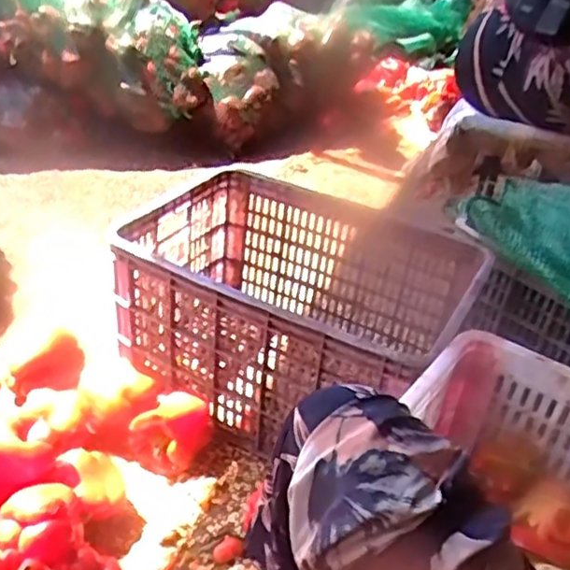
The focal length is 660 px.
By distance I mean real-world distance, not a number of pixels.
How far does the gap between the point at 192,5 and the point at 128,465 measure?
2088mm

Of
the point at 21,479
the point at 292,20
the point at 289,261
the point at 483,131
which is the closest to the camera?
the point at 21,479

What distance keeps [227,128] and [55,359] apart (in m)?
1.12

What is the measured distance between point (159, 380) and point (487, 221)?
60.0cm

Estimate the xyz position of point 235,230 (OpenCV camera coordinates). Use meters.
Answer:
(-0.099, -0.108, 1.306)

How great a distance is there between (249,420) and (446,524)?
0.61 m

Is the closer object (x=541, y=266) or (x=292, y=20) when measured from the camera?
(x=541, y=266)

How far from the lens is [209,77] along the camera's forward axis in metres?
1.97

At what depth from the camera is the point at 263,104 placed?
2150 millimetres

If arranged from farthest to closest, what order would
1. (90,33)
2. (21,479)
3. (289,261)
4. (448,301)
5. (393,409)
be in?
(90,33)
(289,261)
(448,301)
(21,479)
(393,409)

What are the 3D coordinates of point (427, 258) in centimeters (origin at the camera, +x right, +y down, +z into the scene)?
(24.4, -4.6, 114.0)

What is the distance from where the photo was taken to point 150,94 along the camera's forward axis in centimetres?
181.1

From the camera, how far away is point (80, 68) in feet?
5.85

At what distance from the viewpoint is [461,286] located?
1.14 meters

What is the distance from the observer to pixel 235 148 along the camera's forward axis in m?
2.07

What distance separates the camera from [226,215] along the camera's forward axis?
50.54 inches

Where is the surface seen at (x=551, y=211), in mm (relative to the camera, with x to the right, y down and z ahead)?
(464, -128, 1161)

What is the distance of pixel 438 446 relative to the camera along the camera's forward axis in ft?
1.56

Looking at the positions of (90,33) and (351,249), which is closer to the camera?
(351,249)

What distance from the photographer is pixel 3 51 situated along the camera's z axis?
5.757 ft

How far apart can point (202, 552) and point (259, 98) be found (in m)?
1.57

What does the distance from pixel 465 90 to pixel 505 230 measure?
29.33 inches
